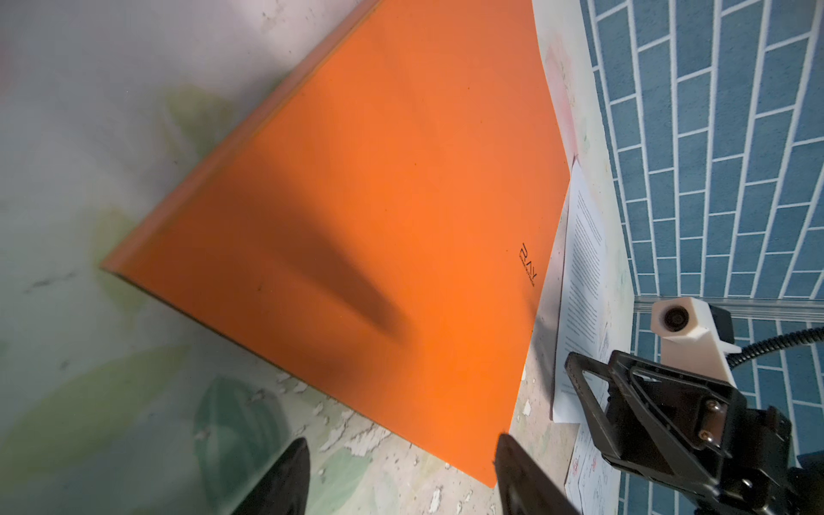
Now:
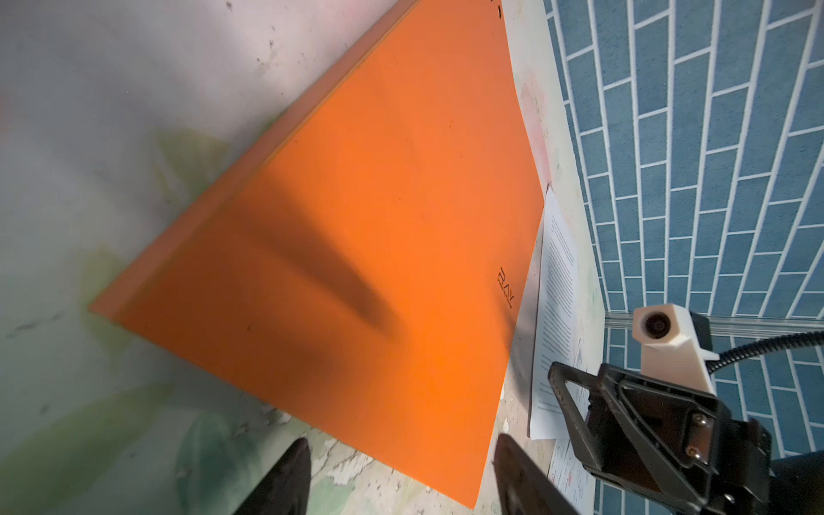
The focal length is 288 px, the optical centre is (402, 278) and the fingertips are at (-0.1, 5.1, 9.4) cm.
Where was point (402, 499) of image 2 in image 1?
[420, 474]
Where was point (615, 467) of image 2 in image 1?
[634, 454]
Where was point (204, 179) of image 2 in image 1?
[211, 139]
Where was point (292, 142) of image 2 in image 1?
[292, 102]
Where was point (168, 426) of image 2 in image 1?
[185, 387]
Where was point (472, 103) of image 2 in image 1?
[492, 65]
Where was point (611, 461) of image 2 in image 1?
[630, 448]
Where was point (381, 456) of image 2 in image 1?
[399, 432]
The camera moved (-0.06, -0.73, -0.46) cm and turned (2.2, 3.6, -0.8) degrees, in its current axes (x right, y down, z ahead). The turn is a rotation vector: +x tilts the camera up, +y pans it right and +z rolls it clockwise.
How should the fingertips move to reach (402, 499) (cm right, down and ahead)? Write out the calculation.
In image 1: (420, 474)
Lens distortion: small
With the camera's turn undone = (420, 474) rotated by (-2.2, -3.6, 0.8) degrees = (399, 490)
Disparity in y = 490 - 499 = -9 px, too small to triangulate
Estimated depth ≈ 14.8 cm
Right of the camera ≈ 0.0 cm
Down from the camera ≈ 10.6 cm
From the fingertips = (right, down, depth) - fingertips = (0.0, 10.6, 14.8) - (-0.1, 5.1, 9.4) = (0.1, 5.5, 5.4) cm
Between the fingers? no
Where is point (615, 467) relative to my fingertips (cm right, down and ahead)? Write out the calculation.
In image 1: (634, 454)
Lens distortion: small
With the camera's turn undone = (634, 454) rotated by (-2.2, -3.6, 0.8) degrees = (608, 464)
Disparity in x = 608 - 615 = -7 px, too small to triangulate
Estimated depth ≈ 19.3 cm
Right of the camera ≈ 14.4 cm
Down from the camera ≈ 11.8 cm
From the fingertips = (right, down, depth) - fingertips = (14.4, 11.8, 19.3) - (-0.1, 5.1, 9.4) = (14.5, 6.7, 9.9) cm
Between the fingers? no
